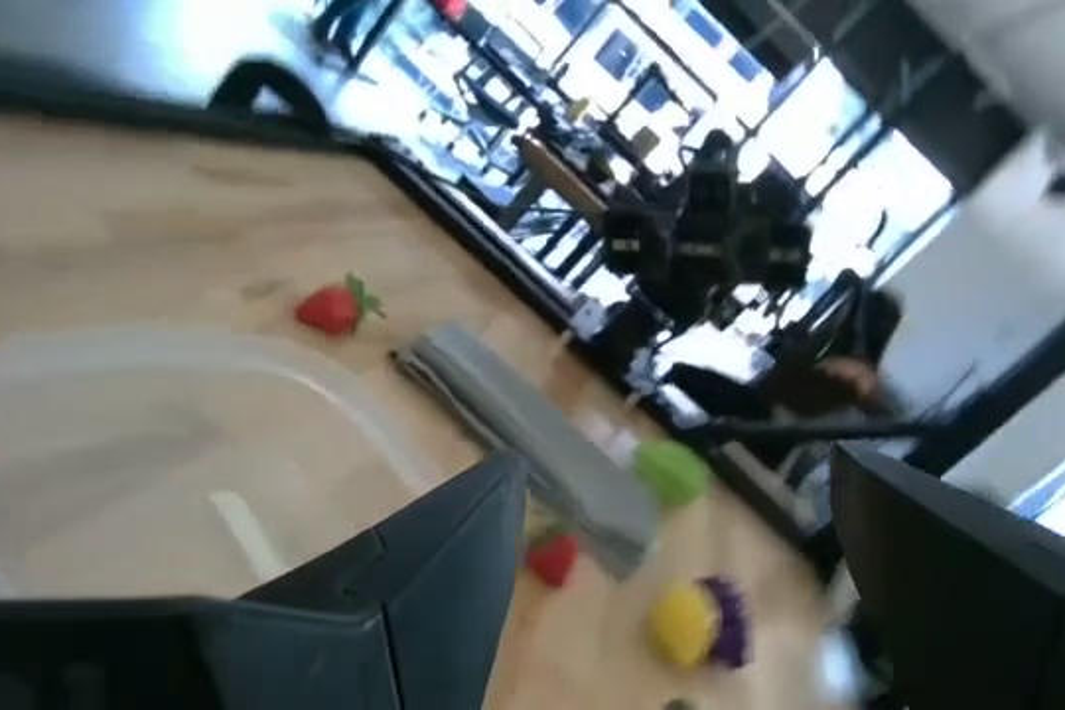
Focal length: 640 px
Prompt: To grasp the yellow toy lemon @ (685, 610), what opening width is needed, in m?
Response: 0.050 m

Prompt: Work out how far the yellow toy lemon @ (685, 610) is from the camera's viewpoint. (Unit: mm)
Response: 418 mm

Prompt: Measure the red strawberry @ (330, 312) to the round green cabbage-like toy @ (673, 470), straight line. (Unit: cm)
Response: 34.3 cm

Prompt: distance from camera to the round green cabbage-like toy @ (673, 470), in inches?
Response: 24.2 in

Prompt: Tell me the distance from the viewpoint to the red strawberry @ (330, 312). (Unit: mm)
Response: 408 mm

